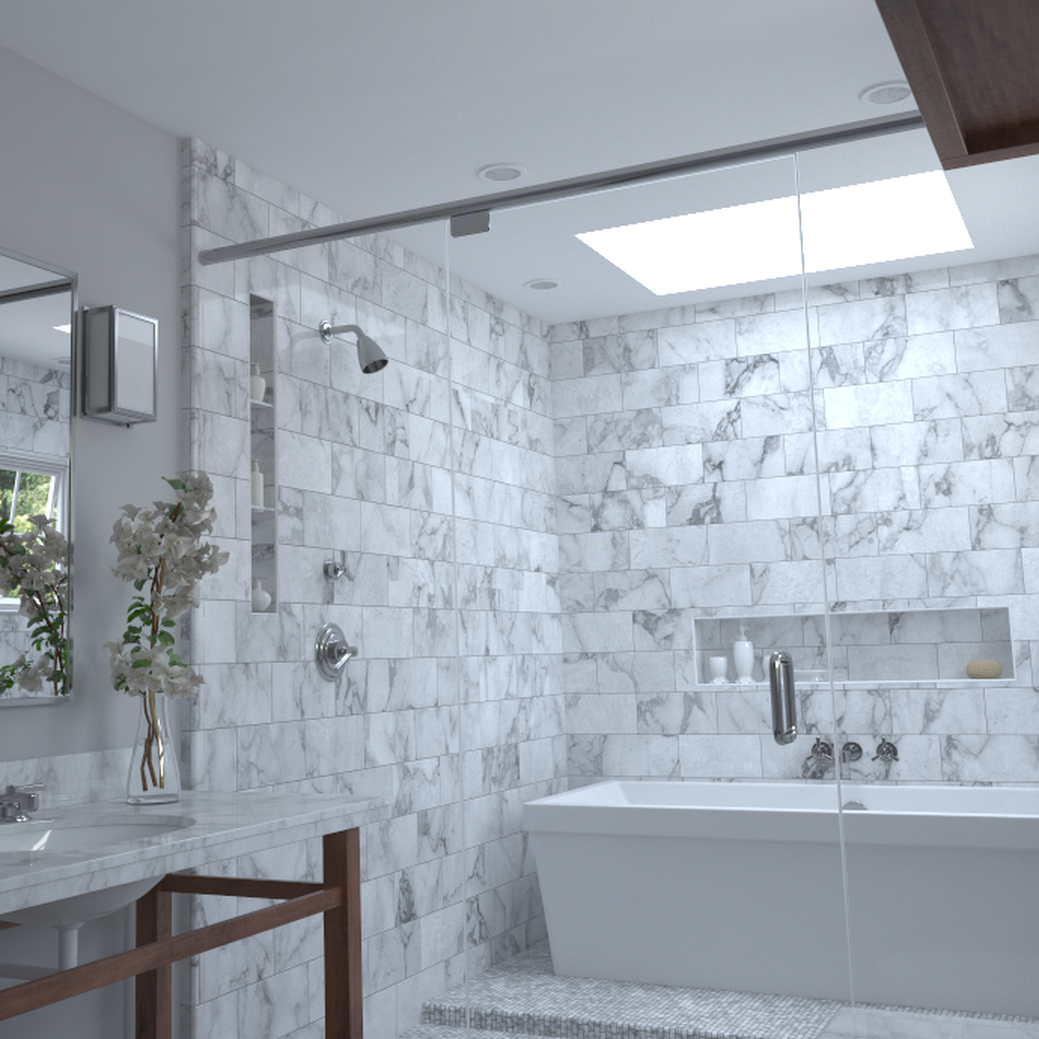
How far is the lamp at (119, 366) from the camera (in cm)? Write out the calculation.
Edges: (119, 307), (117, 424)
Actual size ≈ 27.6 cm
Size in pixels = √((119 - 117)² + (424 - 307)²) = 117 px
Focal length ≈ 1340 px
Depth = focal length × actual size / size in pixels = 1340 × 27.6 / 117 = 316.1 cm
